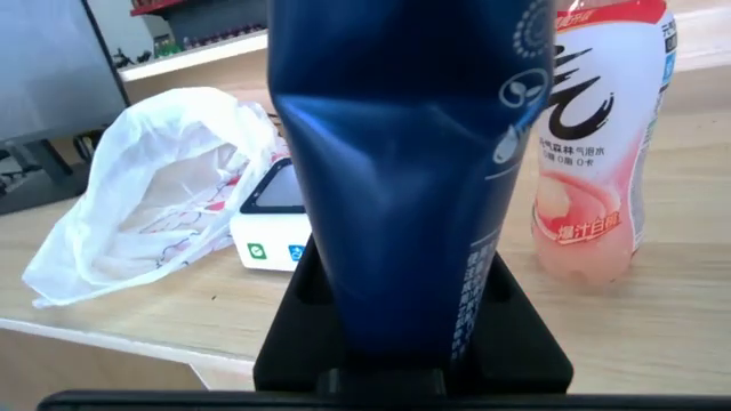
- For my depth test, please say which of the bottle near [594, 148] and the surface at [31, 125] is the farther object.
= surface at [31, 125]
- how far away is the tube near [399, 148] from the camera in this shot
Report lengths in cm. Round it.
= 5
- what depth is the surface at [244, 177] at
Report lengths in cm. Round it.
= 46
